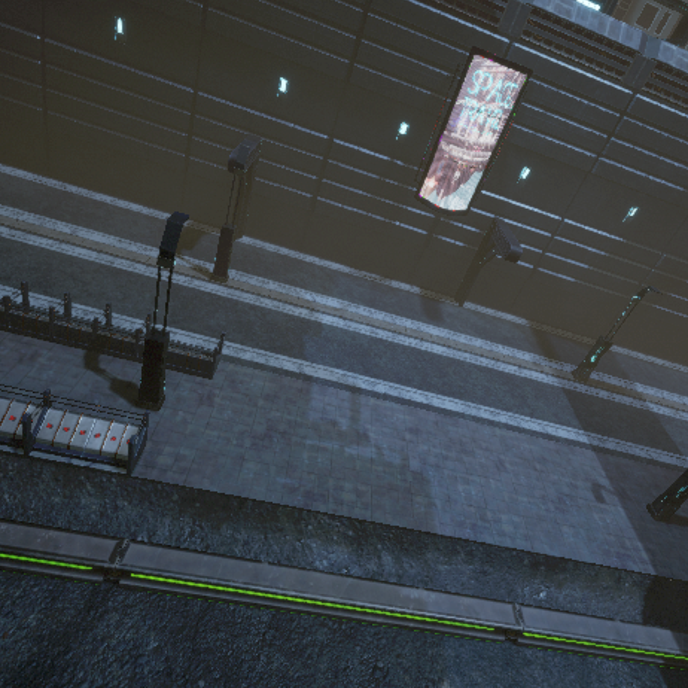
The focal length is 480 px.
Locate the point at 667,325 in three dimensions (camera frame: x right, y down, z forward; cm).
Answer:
(1886, -111, 2617)

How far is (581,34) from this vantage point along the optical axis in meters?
18.5

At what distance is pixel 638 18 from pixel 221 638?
39823 mm

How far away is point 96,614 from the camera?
35.9ft

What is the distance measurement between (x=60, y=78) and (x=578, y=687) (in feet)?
91.9

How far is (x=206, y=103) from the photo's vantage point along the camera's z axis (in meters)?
20.6

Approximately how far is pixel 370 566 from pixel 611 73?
2152 centimetres

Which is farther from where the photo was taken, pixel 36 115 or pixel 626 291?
pixel 626 291

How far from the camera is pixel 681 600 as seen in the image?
1459 cm

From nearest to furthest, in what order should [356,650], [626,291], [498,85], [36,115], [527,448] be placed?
[356,650] < [527,448] < [498,85] < [36,115] < [626,291]

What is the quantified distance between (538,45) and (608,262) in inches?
442

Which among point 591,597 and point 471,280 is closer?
point 591,597

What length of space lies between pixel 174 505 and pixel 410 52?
1864cm

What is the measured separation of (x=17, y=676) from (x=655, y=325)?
30.2m

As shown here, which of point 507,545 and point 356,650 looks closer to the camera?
point 356,650

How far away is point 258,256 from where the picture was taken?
22955mm

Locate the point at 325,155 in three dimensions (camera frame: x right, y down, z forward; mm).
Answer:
(-778, -8828, 21975)

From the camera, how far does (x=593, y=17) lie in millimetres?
18340

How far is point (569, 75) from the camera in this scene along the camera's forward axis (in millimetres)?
18972

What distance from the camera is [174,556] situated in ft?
37.9

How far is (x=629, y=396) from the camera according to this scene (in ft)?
74.6

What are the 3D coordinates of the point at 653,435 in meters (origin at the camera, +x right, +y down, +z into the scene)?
(13.95, 4.09, 20.55)

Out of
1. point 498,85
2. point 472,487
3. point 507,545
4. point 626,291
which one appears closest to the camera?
point 507,545
